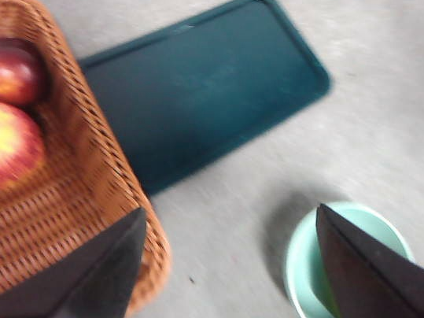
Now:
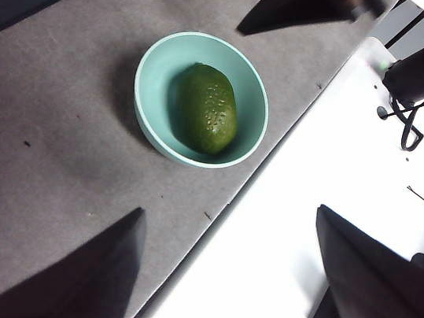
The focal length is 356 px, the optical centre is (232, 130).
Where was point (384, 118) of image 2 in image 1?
out of view
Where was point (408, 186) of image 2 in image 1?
out of view
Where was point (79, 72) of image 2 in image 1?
[242, 218]
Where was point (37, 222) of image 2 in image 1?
out of view
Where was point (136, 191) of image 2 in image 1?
out of view
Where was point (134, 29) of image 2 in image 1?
[293, 178]
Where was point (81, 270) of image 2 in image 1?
on the gripper
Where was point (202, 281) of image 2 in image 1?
out of view
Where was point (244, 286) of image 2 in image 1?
out of view
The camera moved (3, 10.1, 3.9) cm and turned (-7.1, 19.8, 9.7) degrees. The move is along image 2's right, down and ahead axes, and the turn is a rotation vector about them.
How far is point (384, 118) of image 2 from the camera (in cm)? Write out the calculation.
Match in image 1: out of view, so can't triangulate
Estimated depth ≈ 47.9 cm
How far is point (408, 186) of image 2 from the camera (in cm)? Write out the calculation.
Match in image 1: out of view, so can't triangulate
Estimated depth ≈ 46.2 cm
